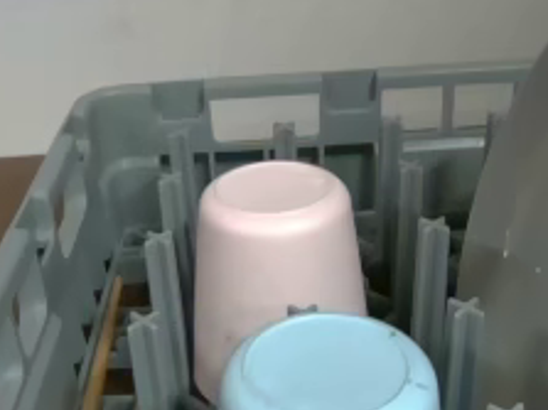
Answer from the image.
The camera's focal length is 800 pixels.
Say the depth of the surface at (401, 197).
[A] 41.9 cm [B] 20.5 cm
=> [A]
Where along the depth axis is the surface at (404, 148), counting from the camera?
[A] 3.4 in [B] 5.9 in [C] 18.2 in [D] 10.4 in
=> [C]
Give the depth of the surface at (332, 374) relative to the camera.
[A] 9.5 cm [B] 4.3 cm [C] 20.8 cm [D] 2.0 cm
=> [C]
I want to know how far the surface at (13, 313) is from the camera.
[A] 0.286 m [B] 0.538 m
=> [A]
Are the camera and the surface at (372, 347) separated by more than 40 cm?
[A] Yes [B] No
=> [B]
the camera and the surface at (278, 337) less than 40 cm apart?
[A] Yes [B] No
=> [A]
